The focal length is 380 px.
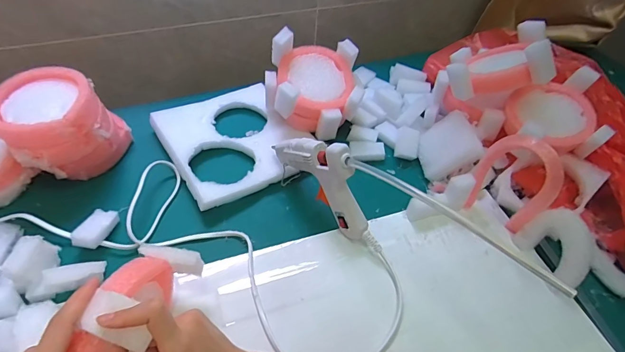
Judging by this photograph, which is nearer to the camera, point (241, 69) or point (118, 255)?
point (118, 255)

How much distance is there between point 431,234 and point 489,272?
0.233ft

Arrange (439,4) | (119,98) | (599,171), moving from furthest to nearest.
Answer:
(439,4)
(119,98)
(599,171)

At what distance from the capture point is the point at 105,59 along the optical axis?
636 mm

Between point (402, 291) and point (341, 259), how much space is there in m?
0.070

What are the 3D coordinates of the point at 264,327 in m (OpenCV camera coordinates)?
(-0.045, 0.143, 0.361)

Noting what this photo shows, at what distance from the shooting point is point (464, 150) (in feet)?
1.579

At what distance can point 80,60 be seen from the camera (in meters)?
0.624

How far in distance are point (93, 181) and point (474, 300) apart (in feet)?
1.523

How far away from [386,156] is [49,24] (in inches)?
21.10

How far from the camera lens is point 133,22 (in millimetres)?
608

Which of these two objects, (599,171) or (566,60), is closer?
(599,171)

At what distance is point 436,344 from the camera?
1.180ft

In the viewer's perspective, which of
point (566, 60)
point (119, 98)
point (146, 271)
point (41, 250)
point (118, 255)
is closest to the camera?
point (146, 271)

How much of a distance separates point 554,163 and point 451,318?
0.587ft

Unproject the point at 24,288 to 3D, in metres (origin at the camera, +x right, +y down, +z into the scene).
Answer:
(-0.274, 0.107, 0.363)

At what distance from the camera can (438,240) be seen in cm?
43.6

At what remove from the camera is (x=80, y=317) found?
261mm

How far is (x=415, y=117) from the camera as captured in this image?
557 millimetres

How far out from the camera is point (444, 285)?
1.316 ft

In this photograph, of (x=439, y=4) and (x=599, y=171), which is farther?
(x=439, y=4)

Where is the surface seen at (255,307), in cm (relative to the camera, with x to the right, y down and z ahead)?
(-5.6, 12.8, 37.4)

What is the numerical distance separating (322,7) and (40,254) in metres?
0.588
